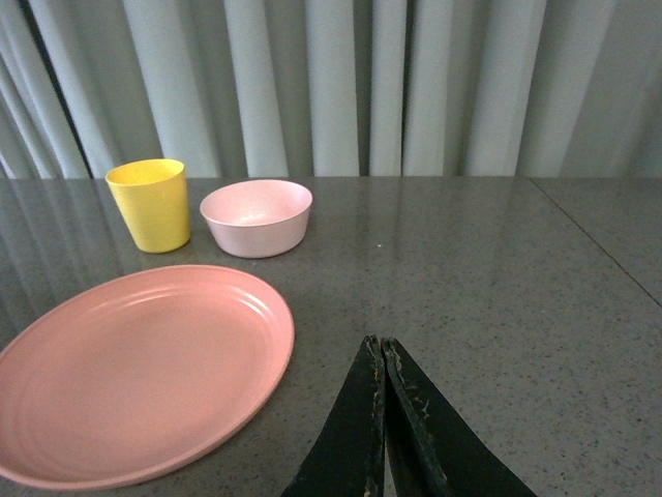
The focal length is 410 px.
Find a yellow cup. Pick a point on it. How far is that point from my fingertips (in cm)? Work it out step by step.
Where the fingertips would meet: pixel (363, 346), depth ~ 10.0 cm
Yellow cup: pixel (148, 188), depth ~ 39.8 cm
Ahead = object depth - fingertip depth = 39.8 - 10.0 = 29.8 cm
Right of the fingertips ~ -18.6 cm
Down from the fingertips ~ -8.5 cm
Distance = sqrt(ahead**2 + right**2 + down**2) = sqrt(29.8**2 + (-18.6)**2 + (-8.5)**2) = 36.1 cm
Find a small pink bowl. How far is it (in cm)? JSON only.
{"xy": [272, 204], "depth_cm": 51.3}
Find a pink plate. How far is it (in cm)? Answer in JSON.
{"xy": [141, 373], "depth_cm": 29.6}
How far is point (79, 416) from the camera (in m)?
0.264
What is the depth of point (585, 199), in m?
0.563
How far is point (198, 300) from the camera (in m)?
0.363
